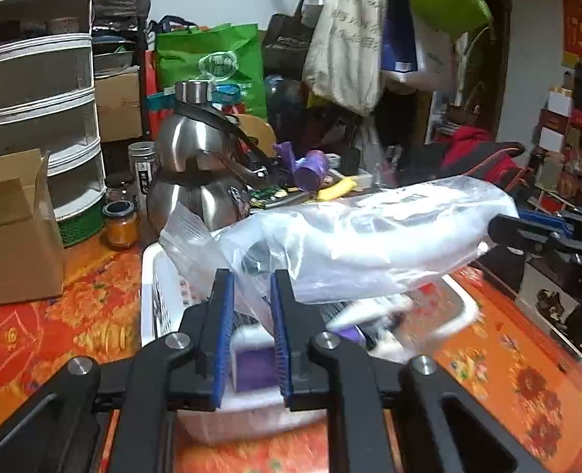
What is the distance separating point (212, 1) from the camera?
107.4cm

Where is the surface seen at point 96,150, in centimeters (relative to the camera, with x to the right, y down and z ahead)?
(-36.2, -15.5, 50.0)

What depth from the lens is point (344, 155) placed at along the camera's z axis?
77.9 centimetres

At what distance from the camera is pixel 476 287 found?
0.501m

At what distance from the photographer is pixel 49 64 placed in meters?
0.334

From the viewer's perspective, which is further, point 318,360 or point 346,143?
point 346,143

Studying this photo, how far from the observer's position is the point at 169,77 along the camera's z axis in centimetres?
94.1

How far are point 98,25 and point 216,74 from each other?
44.2 cm

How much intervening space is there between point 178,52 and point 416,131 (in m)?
0.918

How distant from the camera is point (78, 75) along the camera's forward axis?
39.6 cm

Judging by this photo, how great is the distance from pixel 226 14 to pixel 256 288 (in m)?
1.424

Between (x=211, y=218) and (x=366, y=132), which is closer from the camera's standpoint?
(x=211, y=218)

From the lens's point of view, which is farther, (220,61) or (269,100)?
(269,100)

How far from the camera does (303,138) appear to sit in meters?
1.202

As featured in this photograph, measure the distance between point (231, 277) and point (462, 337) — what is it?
0.422 meters

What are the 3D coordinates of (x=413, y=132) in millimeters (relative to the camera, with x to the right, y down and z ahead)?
(463, -369, 1082)

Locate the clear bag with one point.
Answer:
(362, 242)

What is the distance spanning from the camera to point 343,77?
0.814 metres
